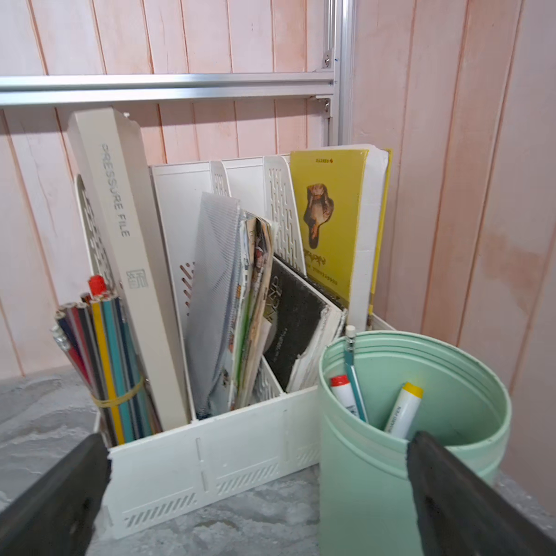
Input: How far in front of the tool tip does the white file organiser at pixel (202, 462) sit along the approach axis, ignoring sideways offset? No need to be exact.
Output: Looks like 11cm.
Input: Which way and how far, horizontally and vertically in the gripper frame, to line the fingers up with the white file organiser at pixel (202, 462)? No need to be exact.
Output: The sideways and vertical offset from the gripper's axis to the white file organiser at pixel (202, 462) is 5cm left and 17cm down.
